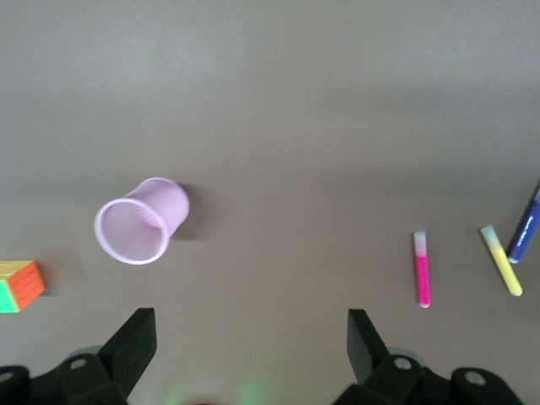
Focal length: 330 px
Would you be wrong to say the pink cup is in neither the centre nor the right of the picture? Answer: no
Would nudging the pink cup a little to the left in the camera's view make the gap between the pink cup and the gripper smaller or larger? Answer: larger
